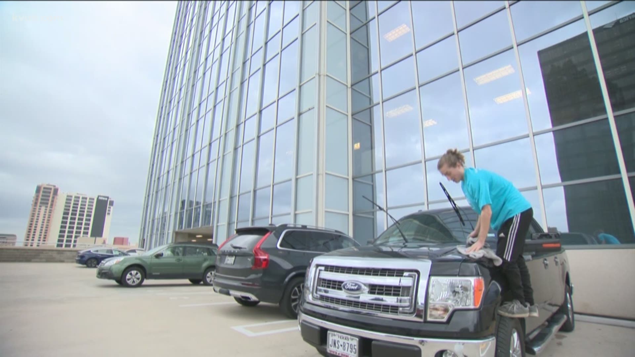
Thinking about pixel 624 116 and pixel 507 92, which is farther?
pixel 507 92

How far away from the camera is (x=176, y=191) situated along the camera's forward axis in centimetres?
2509

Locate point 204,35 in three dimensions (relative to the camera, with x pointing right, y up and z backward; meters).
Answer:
(-9.80, 12.42, -26.70)

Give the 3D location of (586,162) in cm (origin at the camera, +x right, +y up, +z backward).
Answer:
(616, 37, -702)

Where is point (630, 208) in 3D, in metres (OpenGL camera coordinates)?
(6.40, -0.61, -6.27)

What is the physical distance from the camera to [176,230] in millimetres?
23453

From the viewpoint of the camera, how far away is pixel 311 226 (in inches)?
245

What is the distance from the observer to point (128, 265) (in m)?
9.22

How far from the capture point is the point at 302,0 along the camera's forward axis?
14695 millimetres

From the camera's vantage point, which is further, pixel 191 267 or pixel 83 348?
pixel 191 267

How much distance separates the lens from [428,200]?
9.62m

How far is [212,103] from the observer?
21594 mm

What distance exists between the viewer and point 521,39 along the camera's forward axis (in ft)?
28.6

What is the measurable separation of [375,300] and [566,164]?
7.35 m

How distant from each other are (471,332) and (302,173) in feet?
33.5

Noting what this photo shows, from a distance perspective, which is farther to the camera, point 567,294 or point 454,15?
point 454,15

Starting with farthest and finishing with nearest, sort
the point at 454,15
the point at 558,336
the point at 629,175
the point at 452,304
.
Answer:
the point at 454,15 → the point at 629,175 → the point at 558,336 → the point at 452,304

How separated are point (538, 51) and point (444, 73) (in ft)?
8.64

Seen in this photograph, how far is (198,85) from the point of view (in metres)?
25.3

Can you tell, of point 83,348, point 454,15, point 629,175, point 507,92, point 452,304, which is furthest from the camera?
point 454,15

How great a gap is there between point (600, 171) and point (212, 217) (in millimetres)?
16892

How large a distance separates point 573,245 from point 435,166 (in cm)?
398

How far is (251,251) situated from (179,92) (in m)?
29.7
